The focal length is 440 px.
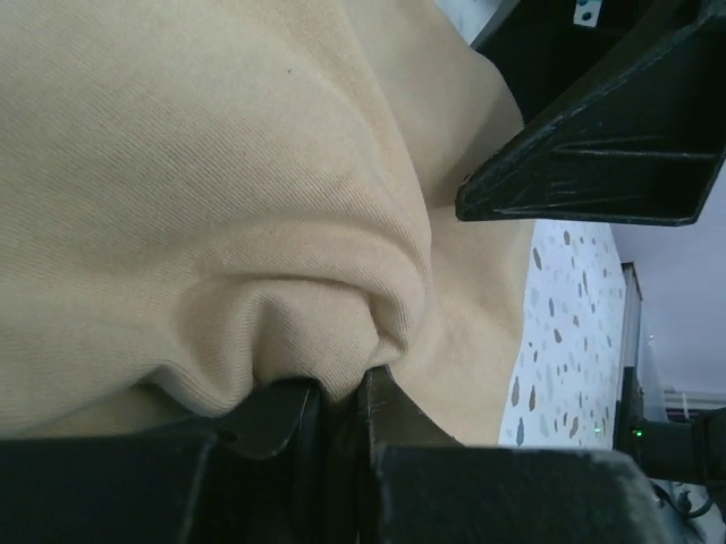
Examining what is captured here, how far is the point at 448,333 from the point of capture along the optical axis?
0.590 feet

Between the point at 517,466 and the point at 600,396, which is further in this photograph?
the point at 600,396

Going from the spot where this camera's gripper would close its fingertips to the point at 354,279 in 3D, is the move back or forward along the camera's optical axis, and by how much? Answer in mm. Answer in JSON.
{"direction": "back", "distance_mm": 38}

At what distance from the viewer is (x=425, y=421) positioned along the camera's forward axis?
8.2cm

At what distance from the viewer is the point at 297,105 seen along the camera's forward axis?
0.110 m

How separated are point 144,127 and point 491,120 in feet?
0.421

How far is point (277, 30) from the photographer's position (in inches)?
4.56

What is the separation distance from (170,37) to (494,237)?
0.447ft

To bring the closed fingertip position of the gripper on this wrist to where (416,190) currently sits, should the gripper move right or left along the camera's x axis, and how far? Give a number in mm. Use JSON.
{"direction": "right", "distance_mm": 23}

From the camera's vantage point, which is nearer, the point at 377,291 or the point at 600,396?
the point at 377,291

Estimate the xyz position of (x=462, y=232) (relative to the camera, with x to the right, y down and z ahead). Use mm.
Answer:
(37, -17, 177)

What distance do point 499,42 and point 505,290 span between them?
10.9 cm

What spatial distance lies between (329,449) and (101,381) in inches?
1.89

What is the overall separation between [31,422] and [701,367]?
3.059 feet

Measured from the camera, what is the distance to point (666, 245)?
0.644 metres

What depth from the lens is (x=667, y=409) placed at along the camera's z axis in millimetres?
800

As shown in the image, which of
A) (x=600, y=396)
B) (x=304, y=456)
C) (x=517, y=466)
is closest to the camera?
(x=517, y=466)

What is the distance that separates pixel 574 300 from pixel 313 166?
381 mm

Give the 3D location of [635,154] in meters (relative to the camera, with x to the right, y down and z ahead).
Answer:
(0.084, -0.039, 0.139)

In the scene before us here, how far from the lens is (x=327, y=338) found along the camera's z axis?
101 millimetres

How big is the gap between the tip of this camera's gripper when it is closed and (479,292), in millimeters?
73

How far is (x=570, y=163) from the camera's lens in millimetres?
142

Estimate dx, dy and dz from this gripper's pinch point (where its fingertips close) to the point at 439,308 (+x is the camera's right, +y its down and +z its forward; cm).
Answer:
(3.6, -1.1, 2.8)

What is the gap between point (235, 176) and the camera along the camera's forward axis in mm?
100

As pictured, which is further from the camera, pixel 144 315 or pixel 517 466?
pixel 144 315

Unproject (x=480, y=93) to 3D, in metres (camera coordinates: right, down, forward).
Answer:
(0.043, -0.071, 0.172)

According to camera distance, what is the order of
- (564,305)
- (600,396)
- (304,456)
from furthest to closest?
(600,396) > (564,305) > (304,456)
